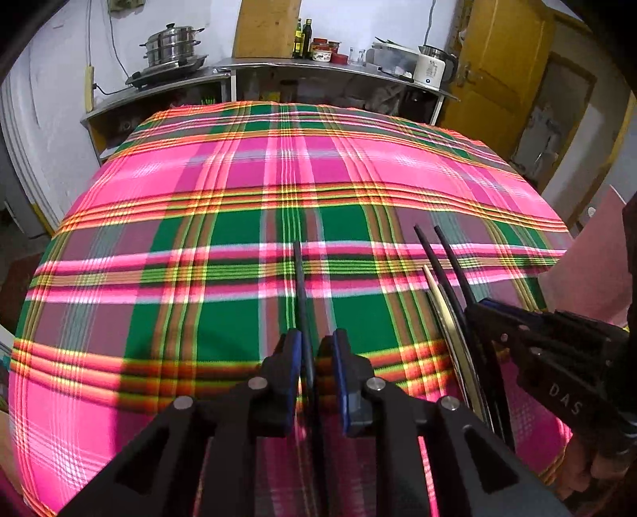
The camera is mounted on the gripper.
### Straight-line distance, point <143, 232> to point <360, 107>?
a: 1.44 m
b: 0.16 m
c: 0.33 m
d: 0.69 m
a

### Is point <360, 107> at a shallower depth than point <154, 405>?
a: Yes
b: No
b

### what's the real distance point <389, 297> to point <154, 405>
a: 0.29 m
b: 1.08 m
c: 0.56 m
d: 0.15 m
d

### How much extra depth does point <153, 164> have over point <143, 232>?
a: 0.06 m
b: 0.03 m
a

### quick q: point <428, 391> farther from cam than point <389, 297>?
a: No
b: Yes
a

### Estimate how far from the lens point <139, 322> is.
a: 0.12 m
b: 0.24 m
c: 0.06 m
a

